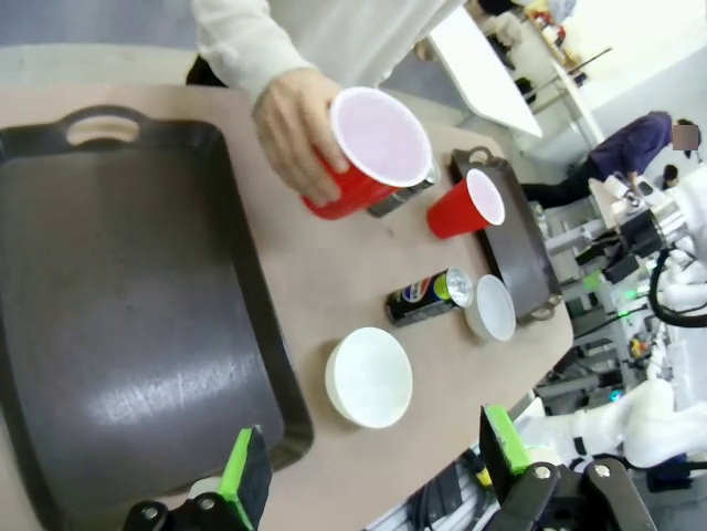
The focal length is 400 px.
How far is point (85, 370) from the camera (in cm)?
29.0
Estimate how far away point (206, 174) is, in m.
0.432
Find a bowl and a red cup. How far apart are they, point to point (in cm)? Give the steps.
Bowl: at (369, 371), depth ≈ 43.6 cm
Red cup: at (472, 207), depth ≈ 59.1 cm
Difference in the image plane ≈ 26.5 cm
Depth difference = 59.1 - 43.6 = 15.5 cm
Distance = sqrt(difference in the image plane^2 + depth difference^2) = sqrt(26.5^2 + 15.5^2) = 30.7 cm
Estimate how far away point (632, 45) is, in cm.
259.8
